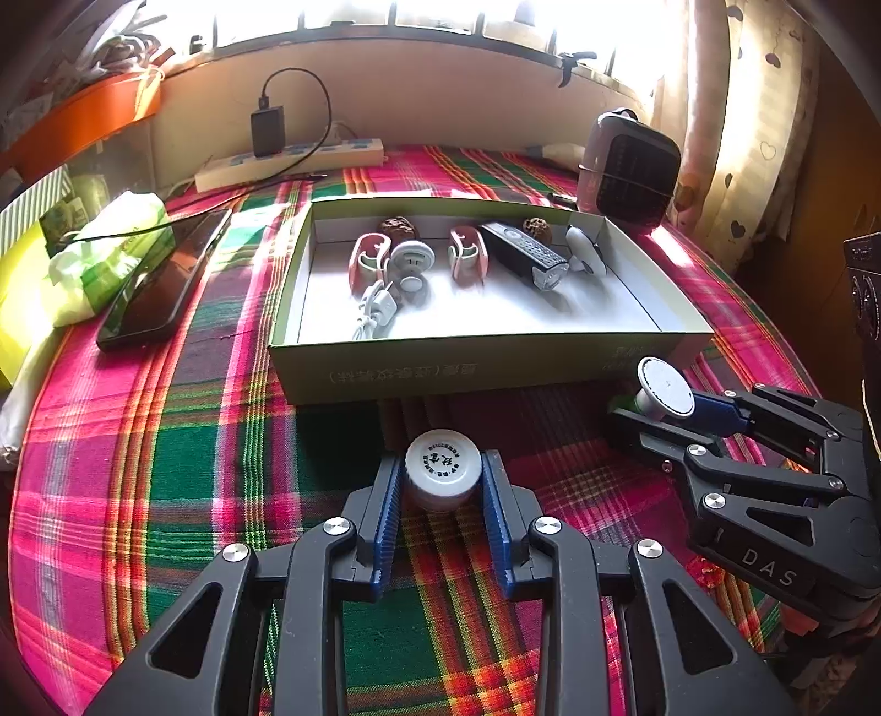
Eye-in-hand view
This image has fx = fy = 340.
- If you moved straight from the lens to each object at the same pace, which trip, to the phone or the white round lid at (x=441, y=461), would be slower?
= the phone
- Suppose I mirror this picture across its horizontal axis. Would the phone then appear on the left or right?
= left
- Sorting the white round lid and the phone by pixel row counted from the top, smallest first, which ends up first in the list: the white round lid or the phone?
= the phone
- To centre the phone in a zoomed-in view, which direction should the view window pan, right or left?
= left
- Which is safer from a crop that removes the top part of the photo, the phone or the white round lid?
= the white round lid
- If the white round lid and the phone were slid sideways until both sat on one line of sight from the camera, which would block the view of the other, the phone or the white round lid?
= the white round lid
